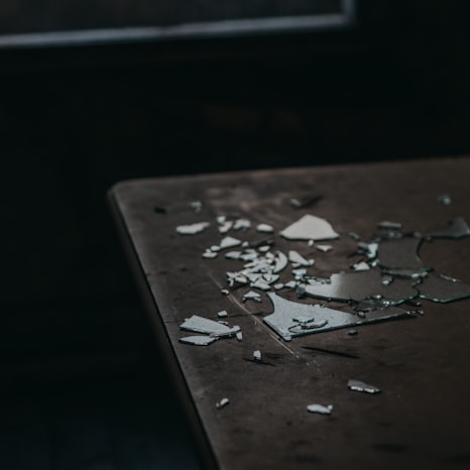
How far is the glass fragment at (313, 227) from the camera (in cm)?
189.5
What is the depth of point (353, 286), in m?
1.65
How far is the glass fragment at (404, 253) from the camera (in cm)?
178.7
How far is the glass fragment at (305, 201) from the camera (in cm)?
205.7
